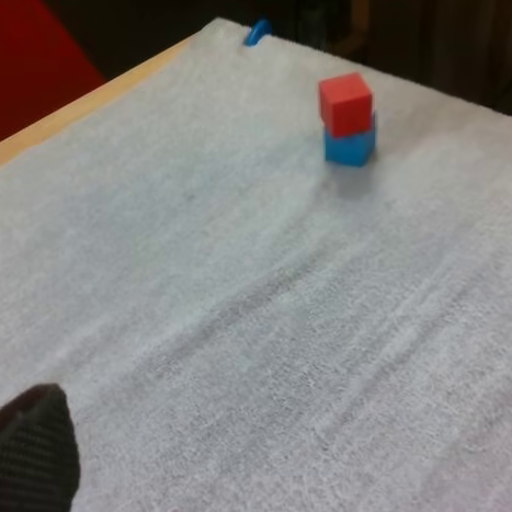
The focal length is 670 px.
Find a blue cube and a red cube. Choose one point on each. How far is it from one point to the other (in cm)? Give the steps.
Blue cube: at (349, 148), depth: about 60.3 cm
Red cube: at (345, 97), depth: about 58.3 cm
Offset in the image plane: about 4.2 cm
Depth offset = 60.3 - 58.3 = 2.0 cm
Straight-line distance = sqrt(offset in the image plane^2 + depth offset^2) = sqrt(4.2^2 + 2.0^2) = 4.7 cm
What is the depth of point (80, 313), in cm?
50.1
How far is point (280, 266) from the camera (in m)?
0.53
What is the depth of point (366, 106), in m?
0.59
